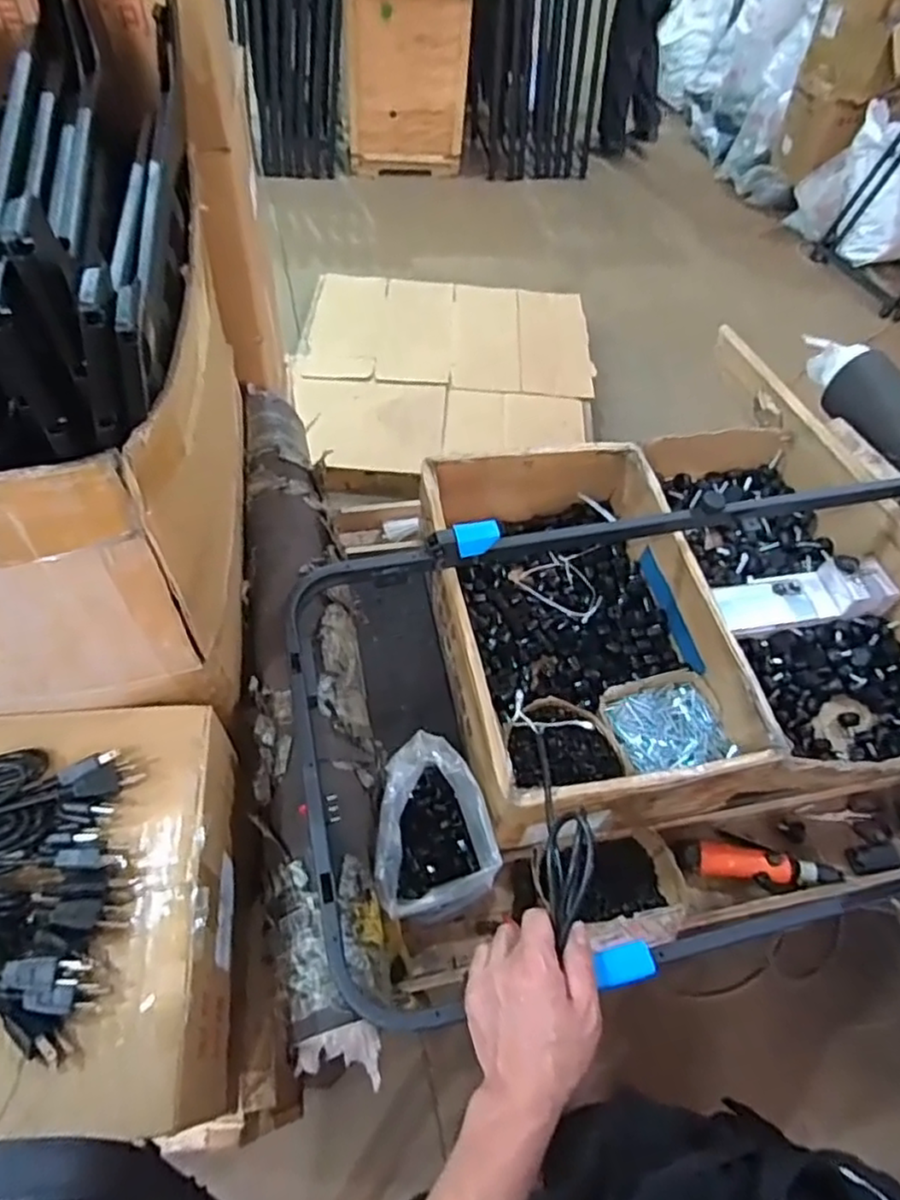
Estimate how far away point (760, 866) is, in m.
0.866
